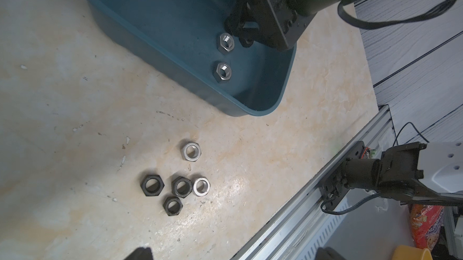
The lateral shift required before the jaws line up with the black nut seen at (151, 191) is 3.6 in left.
The along-axis distance from the fingertips to the black nut seen at (151, 191) works out to 4.1 in.
